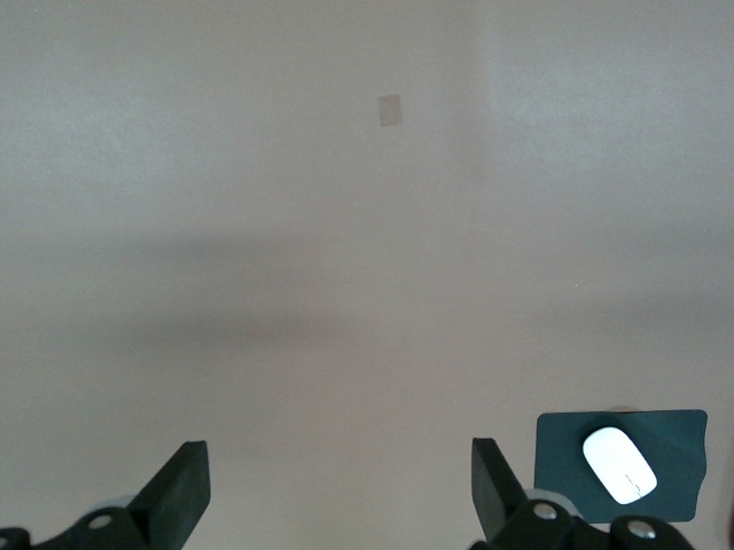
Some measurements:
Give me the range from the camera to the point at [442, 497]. Around 22.4 in
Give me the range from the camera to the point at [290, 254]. Around 19.6 in
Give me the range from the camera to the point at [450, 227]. Around 19.2 in
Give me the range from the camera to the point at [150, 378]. Around 21.2 in
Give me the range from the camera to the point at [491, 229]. Around 19.1 in
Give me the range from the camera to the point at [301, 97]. Around 18.1 in
